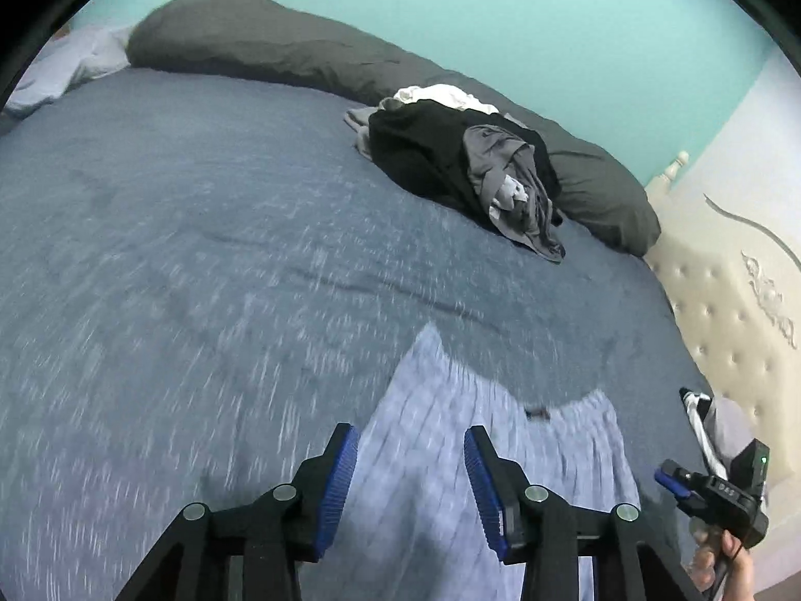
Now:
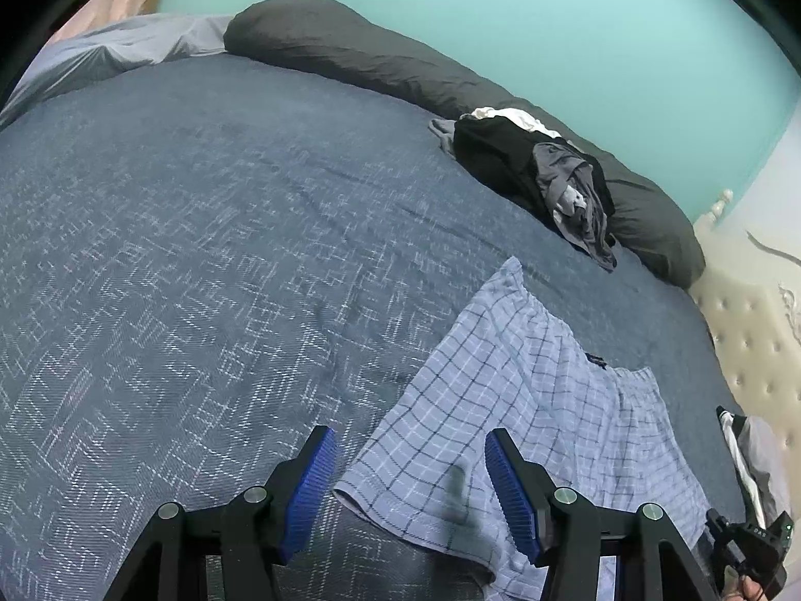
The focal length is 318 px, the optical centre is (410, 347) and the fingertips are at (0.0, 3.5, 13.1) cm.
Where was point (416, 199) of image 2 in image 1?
[313, 249]
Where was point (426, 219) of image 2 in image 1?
[323, 280]
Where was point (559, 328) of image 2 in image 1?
[491, 398]
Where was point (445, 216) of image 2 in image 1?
[348, 265]
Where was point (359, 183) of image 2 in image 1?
[241, 245]
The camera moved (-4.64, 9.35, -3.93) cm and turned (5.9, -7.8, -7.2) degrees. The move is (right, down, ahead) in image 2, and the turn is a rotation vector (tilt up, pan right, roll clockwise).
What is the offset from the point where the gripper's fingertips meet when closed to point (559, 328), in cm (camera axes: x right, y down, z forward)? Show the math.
In image 1: (491, 398)
Lens distortion: small
Corrected for the turn = (491, 398) rotated by (-5.9, 7.8, 7.2) degrees = (532, 449)
Disparity in y = 449 - 328 = 121 px
Pixels from centre = 449 - 347 = 102 px
Depth = (focal length * move down - pixels from centre * move ahead) / disparity = (318 * 9.35 - 102 * (-3.93)) / 121 = (2973.3 - (-400.86)) / 121 = 3374.16 / 121 = 27.9 cm
Right of the camera: about 14.2 cm
Down from the camera: about -1.8 cm
From the fingertips = (right, down, depth) - fingertips = (14.2, -1.8, 27.9) - (0.0, 3.5, 13.1) = (14.2, -5.3, 14.8) cm
Between the fingers? no
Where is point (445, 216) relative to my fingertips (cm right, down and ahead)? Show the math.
In image 1: (348, 265)
Lens distortion: too large to triangulate
Depth: about 32.0 cm
Right of the camera: about 3.7 cm
Down from the camera: about -14.2 cm
From the fingertips = (right, down, depth) - fingertips = (3.7, -14.2, 32.0) - (0.0, 3.5, 13.1) = (3.7, -17.7, 18.9) cm
Between the fingers? no
